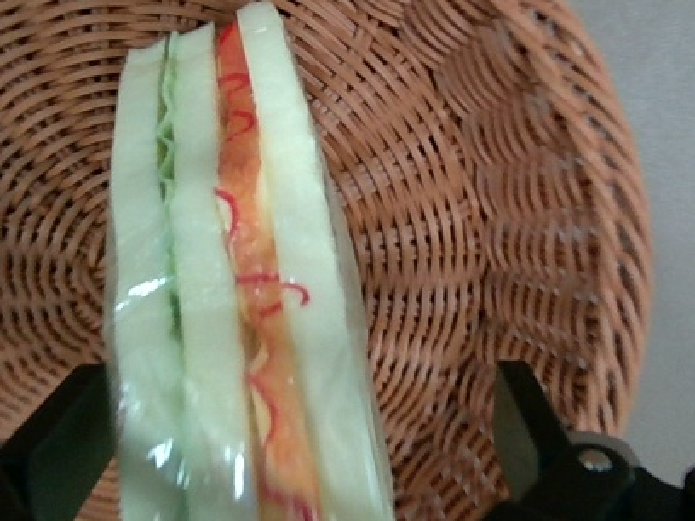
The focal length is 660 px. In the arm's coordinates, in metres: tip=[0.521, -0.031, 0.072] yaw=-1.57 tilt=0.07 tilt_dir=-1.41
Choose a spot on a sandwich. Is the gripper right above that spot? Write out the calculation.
Sandwich: pixel (244, 312)
Where the gripper would land: (344, 378)
Error right in the picture ≈ -0.020 m
Error up in the picture ≈ 0.026 m
Picture right, in the arm's axes = (cos(yaw), sin(yaw)) = (cos(-1.57), sin(-1.57)) = (0.001, -1.000)
Picture up, in the arm's axes = (-sin(yaw), cos(yaw)) = (1.000, 0.001)
Move = error right × picture right + error up × picture up = -0.020 × (0.001, -1.000) + 0.026 × (1.000, 0.001) = (0.026, 0.020) m
New position = tip + move = (0.521, -0.031) + (0.026, 0.020) = (0.547, -0.011) m
Distance to move = √(0.026² + 0.020²) = 0.033 m
Lined up (within 0.02 m)? 0.033 ≥ 0.02, so no
